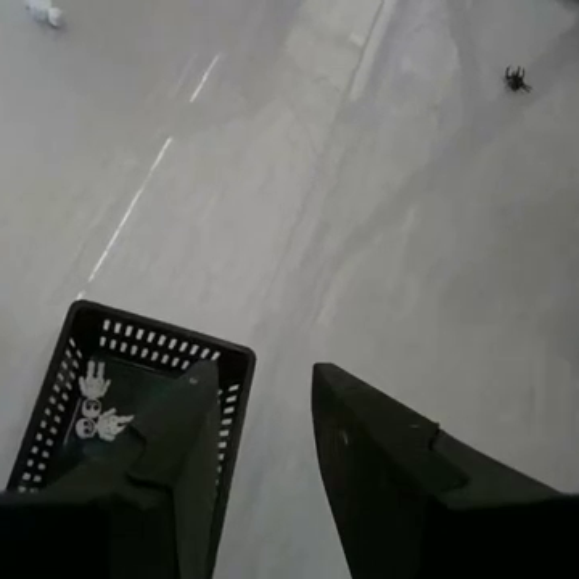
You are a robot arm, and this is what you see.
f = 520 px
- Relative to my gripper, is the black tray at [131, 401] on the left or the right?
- Left.
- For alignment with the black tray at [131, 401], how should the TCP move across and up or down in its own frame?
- Left 6.8 cm / down 12.2 cm.
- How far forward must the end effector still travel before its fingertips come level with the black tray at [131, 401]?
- 19.3 cm.
